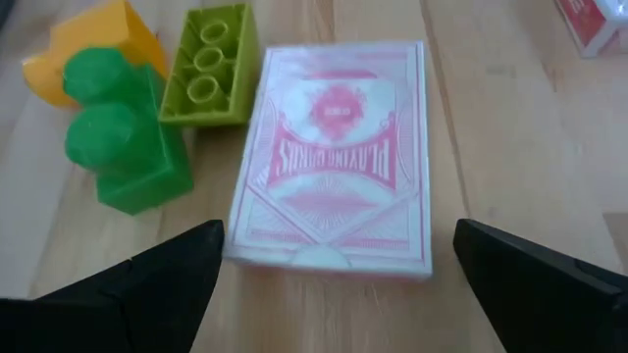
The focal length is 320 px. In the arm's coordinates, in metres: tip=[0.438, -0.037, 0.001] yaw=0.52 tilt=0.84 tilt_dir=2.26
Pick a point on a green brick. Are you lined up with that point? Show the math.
Green brick: pixel (128, 147)
Going straight down, the gripper lands at: (345, 234)
Offset right in the image ≈ -0.072 m
Offset up in the image ≈ 0.027 m
Image right, in the arm's axes = (cos(yaw), sin(yaw)) = (cos(0.52), sin(0.52)) = (0.868, 0.497)
Image up, in the arm's axes = (-sin(yaw), cos(yaw)) = (-0.497, 0.868)
Move = offset right · image right + offset up · image up = -0.072 · (0.868, 0.497) + 0.027 · (-0.497, 0.868) = (-0.076, -0.012) m
Target = tip + move = (0.438, -0.037) + (-0.076, -0.012) = (0.362, -0.049) m
Length of the move = √((-0.076)² + (-0.012)²) = 0.077 m
Lined up (within 0.02 m)? 0.077 ≥ 0.02, so no
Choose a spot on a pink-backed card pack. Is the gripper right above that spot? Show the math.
Pink-backed card pack: pixel (330, 207)
Going straight down, the gripper lands at: (345, 234)
Offset right in the image ≈ -0.003 m
Offset up in the image ≈ 0.006 m
Image right, in the arm's axes = (cos(yaw), sin(yaw)) = (cos(0.52), sin(0.52)) = (0.868, 0.497)
Image up, in the arm's axes = (-sin(yaw), cos(yaw)) = (-0.497, 0.868)
Move = offset right · image right + offset up · image up = -0.003 · (0.868, 0.497) + 0.006 · (-0.497, 0.868) = (-0.006, 0.004) m
Target = tip + move = (0.438, -0.037) + (-0.006, 0.004) = (0.432, -0.033) m
Length of the move = √((-0.006)² + 0.004²) = 0.007 m
Lined up (within 0.02 m)? 0.007 < 0.02, so yes
